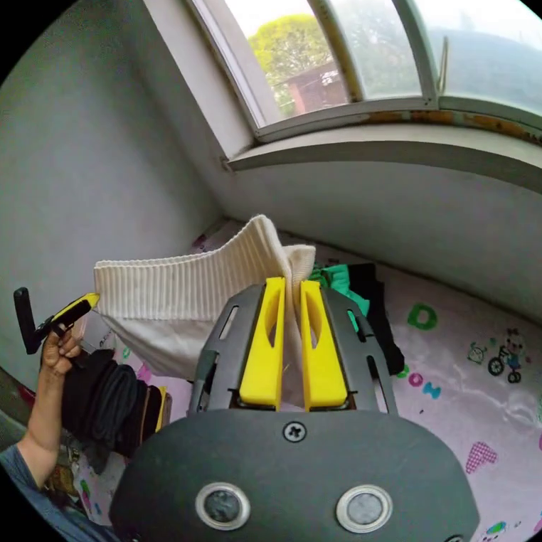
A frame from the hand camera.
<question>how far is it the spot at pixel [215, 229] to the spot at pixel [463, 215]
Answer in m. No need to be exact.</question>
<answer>1.24</answer>
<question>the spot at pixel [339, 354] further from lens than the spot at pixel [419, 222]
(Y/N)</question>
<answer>N</answer>
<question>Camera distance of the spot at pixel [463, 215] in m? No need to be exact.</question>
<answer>0.27</answer>
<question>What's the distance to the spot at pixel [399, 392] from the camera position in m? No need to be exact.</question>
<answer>0.32</answer>
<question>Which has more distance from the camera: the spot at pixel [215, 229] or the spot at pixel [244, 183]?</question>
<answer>spot at pixel [215, 229]</answer>
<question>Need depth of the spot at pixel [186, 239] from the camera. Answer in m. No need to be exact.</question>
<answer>1.18</answer>
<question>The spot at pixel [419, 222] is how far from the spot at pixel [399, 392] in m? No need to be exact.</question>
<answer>0.40</answer>
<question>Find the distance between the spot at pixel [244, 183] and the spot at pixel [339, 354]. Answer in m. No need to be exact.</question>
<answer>0.93</answer>
